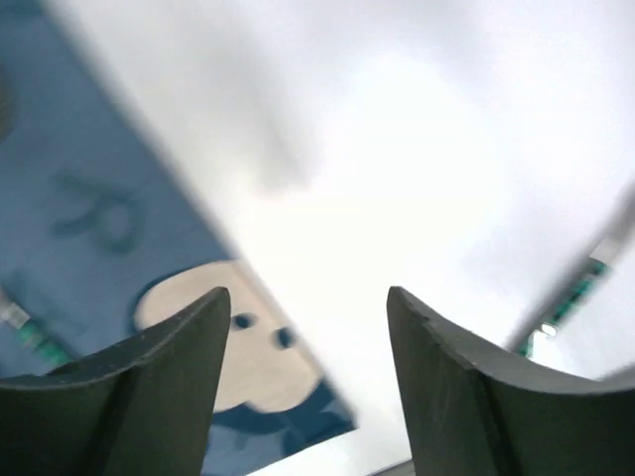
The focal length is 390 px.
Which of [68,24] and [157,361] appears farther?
[68,24]

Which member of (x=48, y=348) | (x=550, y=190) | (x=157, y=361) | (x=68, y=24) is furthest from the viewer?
(x=48, y=348)

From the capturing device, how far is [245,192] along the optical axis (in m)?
0.244

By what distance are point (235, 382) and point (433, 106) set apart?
0.779 ft

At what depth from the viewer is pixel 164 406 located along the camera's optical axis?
0.085 metres

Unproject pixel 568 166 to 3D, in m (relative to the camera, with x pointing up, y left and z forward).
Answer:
(0.047, -0.157, 0.241)

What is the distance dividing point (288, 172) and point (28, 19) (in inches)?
6.30

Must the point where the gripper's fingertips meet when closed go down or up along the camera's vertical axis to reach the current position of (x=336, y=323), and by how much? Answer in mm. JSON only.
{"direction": "down", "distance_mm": 39}

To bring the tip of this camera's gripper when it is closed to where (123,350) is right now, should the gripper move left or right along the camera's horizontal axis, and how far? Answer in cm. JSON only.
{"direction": "left", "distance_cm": 4.0}

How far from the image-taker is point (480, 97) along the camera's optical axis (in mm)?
226

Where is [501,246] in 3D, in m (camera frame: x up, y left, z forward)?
(-0.003, -0.124, 0.261)

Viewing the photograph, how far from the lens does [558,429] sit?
0.051 metres

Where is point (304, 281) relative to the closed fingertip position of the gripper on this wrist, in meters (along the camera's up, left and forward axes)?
(-0.007, 0.005, 0.118)

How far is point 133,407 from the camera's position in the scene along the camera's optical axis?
70 mm

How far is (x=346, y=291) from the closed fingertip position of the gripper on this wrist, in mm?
125

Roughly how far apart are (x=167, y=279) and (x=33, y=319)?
0.342 feet

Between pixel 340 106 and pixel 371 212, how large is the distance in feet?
0.224

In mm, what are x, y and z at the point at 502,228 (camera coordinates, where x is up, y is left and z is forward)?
(8, -123, 256)

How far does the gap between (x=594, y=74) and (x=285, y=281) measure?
22.5 cm

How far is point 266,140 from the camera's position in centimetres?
23.3

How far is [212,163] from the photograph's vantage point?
0.237m

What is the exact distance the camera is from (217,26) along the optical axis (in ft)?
0.689

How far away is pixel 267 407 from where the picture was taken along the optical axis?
305mm

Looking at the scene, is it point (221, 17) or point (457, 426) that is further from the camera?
point (221, 17)

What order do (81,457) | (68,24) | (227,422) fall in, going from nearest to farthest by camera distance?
(81,457) < (68,24) < (227,422)

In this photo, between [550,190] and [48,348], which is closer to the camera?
[550,190]

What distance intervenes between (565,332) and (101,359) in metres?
0.312
